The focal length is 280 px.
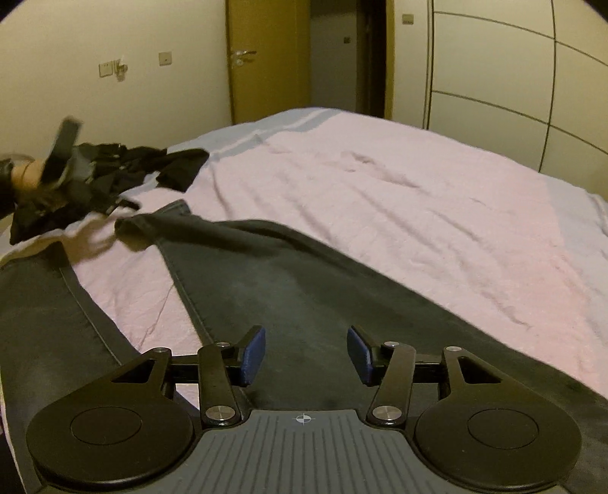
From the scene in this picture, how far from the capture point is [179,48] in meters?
1.249

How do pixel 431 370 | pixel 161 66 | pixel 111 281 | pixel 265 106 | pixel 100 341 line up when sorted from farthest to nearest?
pixel 265 106 → pixel 161 66 → pixel 111 281 → pixel 100 341 → pixel 431 370

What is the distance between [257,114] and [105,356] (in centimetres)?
213.2

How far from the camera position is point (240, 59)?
154.2 cm

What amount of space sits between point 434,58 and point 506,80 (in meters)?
0.491

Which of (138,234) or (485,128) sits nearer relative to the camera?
(138,234)

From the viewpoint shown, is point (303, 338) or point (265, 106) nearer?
point (303, 338)

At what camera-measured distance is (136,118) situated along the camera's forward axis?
4.159 ft

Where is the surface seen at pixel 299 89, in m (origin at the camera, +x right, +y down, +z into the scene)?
(-0.075, -1.550, 2.133)

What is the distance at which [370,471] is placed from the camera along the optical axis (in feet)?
0.137

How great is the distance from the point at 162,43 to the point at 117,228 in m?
1.593

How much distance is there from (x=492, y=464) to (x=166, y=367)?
3.50 inches

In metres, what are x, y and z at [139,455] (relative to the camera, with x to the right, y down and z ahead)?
(-0.034, 0.038, 0.039)

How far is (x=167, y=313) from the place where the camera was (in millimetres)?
265

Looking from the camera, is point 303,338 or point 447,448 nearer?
point 447,448

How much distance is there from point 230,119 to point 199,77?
0.417 m

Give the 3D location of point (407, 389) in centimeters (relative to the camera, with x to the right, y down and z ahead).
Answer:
(2.6, 3.3, 6.7)

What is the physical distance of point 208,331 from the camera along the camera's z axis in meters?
0.244

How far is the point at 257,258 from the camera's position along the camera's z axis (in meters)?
0.328

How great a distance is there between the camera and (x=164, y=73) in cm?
126.4

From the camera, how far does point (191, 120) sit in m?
1.570

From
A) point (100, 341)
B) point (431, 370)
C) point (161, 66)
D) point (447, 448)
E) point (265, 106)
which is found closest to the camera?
point (447, 448)

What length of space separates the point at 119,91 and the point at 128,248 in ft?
4.744
